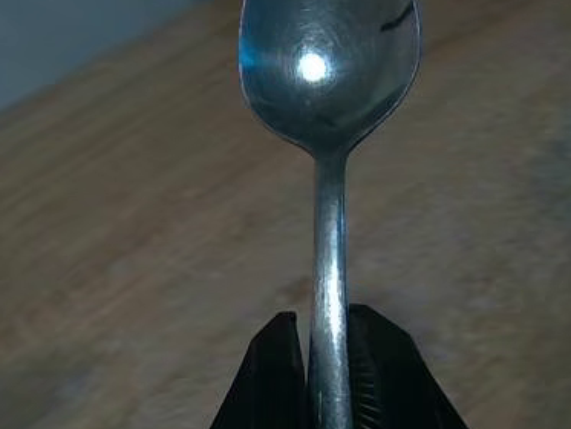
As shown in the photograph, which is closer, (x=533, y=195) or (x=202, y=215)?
(x=533, y=195)

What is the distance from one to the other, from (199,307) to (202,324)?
1.2cm

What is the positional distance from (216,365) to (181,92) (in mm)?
309

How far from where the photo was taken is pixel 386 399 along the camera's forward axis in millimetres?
78

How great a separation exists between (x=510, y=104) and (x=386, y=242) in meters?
0.11

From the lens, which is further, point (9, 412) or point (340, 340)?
point (9, 412)

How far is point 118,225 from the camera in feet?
1.08

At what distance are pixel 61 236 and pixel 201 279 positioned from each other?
11.9cm

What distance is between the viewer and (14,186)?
43.2 centimetres

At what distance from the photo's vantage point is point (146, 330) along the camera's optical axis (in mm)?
246

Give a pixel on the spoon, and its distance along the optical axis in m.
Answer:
(326, 57), 0.121 m

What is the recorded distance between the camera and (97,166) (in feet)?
1.36

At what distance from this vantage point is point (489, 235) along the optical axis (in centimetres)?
22.9

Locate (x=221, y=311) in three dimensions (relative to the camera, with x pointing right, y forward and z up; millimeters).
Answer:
(-25, 240, -38)

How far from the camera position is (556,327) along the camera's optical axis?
0.18 m

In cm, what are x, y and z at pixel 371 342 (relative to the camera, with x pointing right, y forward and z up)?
(1.2, 8.9, -1.8)

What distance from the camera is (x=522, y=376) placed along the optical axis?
17.4 cm
